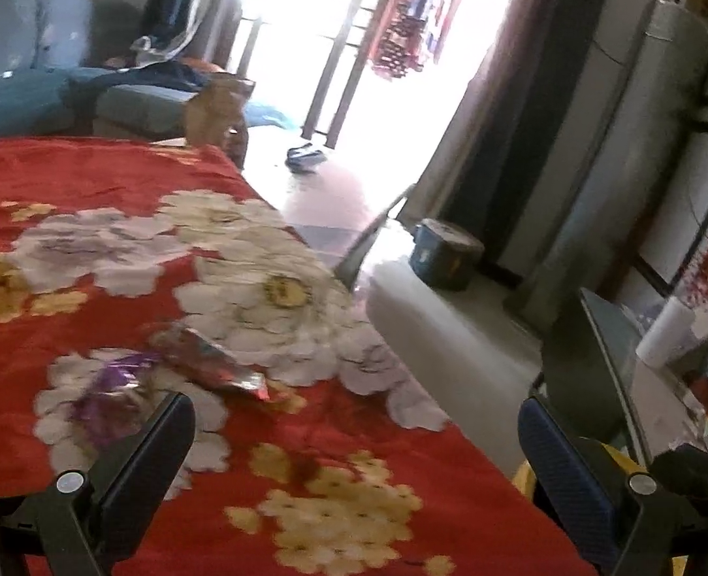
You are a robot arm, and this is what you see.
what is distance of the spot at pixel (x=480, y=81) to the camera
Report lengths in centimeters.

Its depth is about 169.2 centimeters.

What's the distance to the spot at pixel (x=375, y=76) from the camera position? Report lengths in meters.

2.634 meters, roughly.

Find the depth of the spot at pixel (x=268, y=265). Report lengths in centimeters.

34.8 centimeters from the camera.

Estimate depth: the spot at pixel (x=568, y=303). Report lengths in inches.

Around 49.6 inches.

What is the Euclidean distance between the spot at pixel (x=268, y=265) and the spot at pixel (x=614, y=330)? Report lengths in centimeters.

Close to 105.4 centimeters.

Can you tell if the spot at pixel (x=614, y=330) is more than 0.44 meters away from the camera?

Yep.

